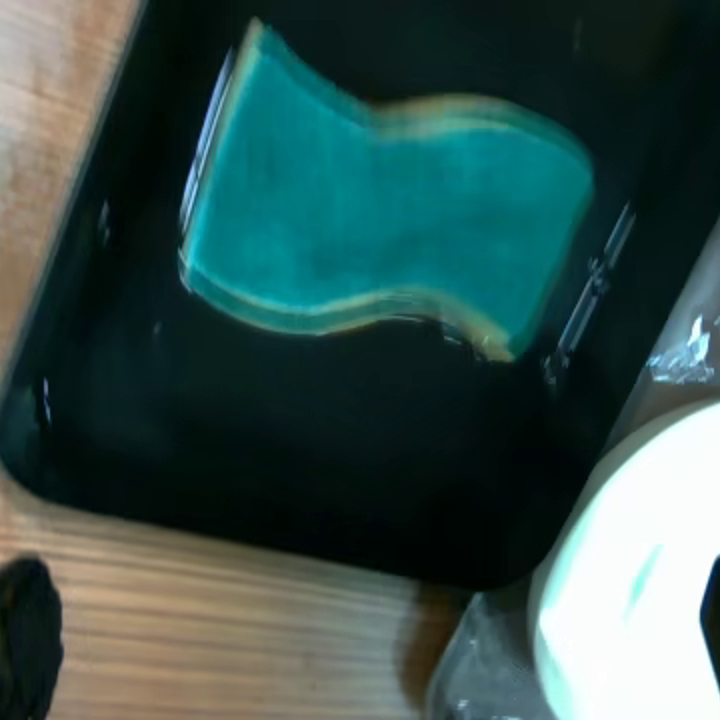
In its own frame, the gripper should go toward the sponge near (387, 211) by 2 millimeters to the right and 28 millimeters up.
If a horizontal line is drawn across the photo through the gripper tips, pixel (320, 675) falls below it.
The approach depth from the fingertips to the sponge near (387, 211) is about 117 millimeters.
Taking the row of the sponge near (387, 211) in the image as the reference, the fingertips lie below it.
